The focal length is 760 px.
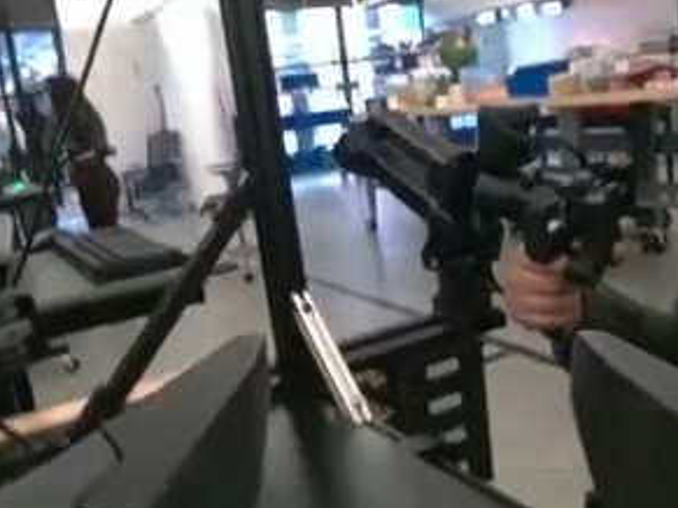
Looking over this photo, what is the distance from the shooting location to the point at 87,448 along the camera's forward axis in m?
0.07

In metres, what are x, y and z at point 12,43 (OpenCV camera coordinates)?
(-2.035, -1.316, 4.706)

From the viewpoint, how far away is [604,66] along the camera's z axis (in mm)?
4132

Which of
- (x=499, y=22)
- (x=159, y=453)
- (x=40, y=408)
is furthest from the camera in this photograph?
(x=499, y=22)

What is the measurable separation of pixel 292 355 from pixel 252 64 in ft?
1.01

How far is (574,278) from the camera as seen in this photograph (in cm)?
69.5

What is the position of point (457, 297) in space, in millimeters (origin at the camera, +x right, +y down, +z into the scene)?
(149, 54, 948)

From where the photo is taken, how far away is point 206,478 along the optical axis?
0.251 feet

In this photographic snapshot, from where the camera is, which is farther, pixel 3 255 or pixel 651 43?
pixel 651 43

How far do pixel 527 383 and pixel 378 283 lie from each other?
3.693 feet

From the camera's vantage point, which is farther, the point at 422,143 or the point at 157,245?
the point at 157,245

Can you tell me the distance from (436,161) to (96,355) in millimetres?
526

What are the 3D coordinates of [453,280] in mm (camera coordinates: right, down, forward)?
(143, 33, 942)

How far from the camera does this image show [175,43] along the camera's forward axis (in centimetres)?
466.3

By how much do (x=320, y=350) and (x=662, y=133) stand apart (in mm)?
3774

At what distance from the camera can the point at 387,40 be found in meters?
5.09

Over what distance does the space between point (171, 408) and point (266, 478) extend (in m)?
0.57

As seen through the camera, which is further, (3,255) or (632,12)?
(632,12)

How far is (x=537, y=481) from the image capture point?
2263mm

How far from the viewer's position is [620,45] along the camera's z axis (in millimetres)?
4520

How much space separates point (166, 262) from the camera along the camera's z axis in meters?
1.24

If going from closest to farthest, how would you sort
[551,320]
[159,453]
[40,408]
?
1. [159,453]
2. [551,320]
3. [40,408]

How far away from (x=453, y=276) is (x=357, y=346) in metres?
0.15
